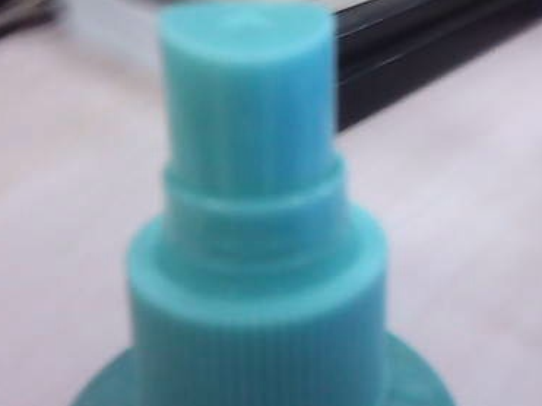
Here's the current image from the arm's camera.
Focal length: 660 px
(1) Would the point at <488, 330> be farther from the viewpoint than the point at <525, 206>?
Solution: no
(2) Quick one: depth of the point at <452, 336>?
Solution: 22.2 cm
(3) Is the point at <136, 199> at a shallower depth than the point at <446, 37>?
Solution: yes
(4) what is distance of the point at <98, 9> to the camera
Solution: 38.1 cm
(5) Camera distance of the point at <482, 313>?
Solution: 22.9 cm
